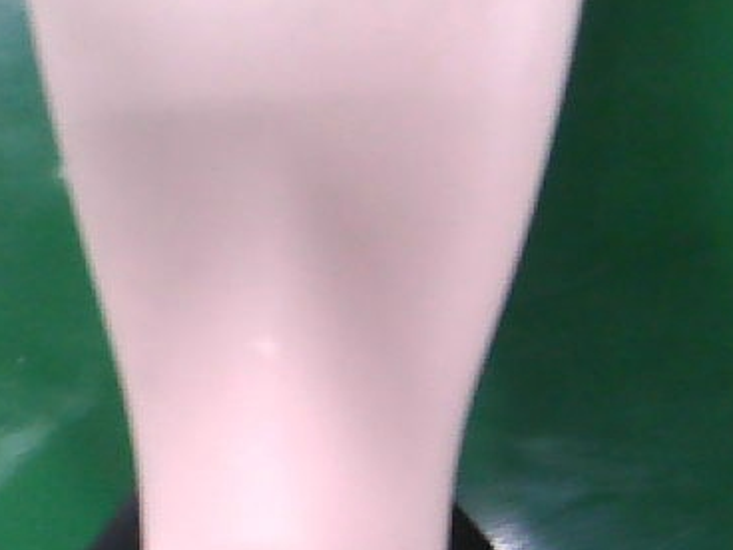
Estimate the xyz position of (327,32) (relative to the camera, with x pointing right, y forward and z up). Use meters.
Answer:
(-0.003, 0.076, 0.019)

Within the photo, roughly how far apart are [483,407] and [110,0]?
12.3 cm

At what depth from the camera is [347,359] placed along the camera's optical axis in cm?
8.3

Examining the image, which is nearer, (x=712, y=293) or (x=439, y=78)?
(x=439, y=78)

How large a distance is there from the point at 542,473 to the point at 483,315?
4.29 inches

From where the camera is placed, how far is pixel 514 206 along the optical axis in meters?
0.09

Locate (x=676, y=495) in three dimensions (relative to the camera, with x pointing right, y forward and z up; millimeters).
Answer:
(58, 193, -42)

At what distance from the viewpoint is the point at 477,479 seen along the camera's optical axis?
0.19 meters

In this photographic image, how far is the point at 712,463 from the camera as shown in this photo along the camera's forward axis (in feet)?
0.62

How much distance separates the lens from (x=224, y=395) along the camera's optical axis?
8.4 cm

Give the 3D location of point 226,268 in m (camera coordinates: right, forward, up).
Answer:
(-0.012, 0.081, 0.001)

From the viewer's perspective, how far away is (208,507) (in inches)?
3.30

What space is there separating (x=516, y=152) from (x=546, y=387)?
0.10 meters

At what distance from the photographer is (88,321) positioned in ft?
0.58

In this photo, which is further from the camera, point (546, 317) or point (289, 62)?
point (546, 317)

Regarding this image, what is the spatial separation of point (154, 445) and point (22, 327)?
9.9cm

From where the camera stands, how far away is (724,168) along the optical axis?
6.78 inches

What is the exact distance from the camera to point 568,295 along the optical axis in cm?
17.9

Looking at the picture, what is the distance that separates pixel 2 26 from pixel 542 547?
0.452 feet

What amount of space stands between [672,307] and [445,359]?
105 mm

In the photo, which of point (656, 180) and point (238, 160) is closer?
point (238, 160)
